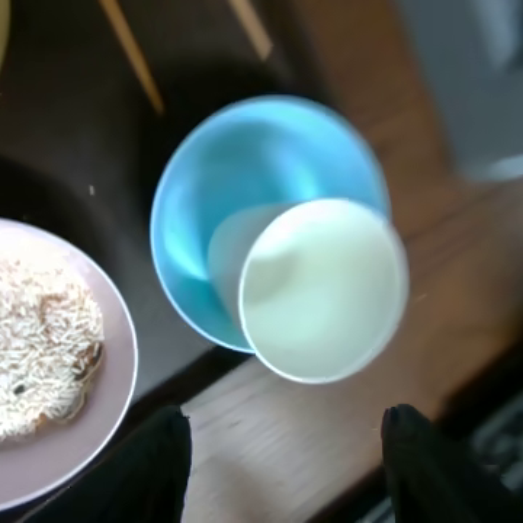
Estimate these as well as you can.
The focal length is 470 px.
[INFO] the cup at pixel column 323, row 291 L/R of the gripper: Right.
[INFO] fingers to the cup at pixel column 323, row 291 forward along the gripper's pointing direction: 11.3 cm.
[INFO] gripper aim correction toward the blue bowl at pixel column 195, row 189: 4.4 cm left, then 0.1 cm up.
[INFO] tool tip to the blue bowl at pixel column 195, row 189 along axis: 15.8 cm.
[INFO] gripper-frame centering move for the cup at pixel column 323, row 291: 1.8 cm right, then 3.2 cm down.
